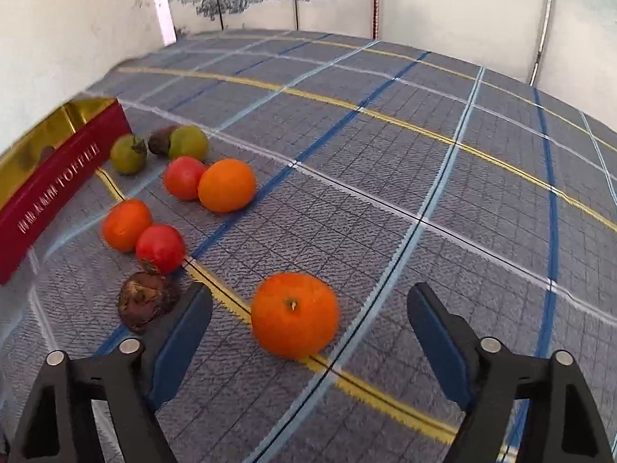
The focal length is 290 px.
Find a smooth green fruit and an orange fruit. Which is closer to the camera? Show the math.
Smooth green fruit: at (129, 150), depth ~ 21.6 cm
Orange fruit: at (229, 182), depth ~ 17.8 cm
Depths: 17.8 < 21.6
Closer to the camera: orange fruit
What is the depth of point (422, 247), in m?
0.165
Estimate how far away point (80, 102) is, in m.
0.283
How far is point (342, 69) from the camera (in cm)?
36.7
